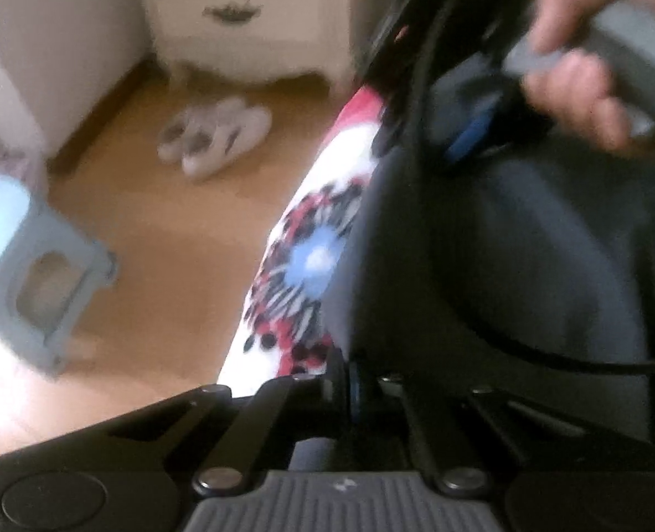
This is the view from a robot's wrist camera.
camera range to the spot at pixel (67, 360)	68.6cm.
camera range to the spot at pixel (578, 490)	5.2cm.
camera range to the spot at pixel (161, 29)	85.8cm.
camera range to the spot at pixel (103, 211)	83.8cm.
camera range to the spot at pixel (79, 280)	75.6cm.
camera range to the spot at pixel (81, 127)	97.2cm.
